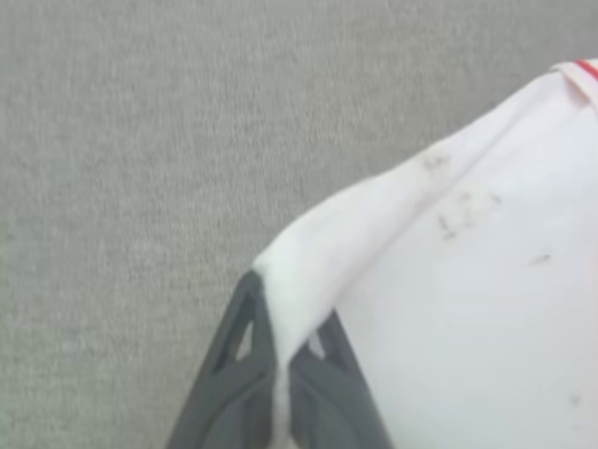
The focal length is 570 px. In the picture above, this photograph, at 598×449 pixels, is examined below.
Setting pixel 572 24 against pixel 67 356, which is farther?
pixel 572 24

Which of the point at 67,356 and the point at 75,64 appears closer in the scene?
the point at 67,356

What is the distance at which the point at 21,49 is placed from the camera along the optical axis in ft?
0.825

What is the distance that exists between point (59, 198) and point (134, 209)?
0.098ft

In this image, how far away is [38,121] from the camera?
0.764 ft

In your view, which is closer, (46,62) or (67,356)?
(67,356)

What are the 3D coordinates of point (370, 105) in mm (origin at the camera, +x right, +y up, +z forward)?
(30, 51, 244)

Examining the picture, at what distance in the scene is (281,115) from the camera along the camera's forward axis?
239mm

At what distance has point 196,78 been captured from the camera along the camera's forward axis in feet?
0.810

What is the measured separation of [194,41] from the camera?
0.844 ft

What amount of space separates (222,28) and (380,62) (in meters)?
0.075

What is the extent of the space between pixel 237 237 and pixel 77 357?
7.0 cm

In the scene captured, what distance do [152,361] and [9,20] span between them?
7.03 inches

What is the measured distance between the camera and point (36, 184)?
0.720 feet

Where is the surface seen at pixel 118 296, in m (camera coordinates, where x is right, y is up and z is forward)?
(-0.065, -0.026, 0.200)

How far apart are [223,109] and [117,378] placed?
117mm

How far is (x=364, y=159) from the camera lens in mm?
230

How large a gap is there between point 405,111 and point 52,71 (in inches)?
6.07

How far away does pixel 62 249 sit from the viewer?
20.7 centimetres

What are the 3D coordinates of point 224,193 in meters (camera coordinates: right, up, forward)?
(-0.029, 0.012, 0.221)

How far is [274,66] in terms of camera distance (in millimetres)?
252
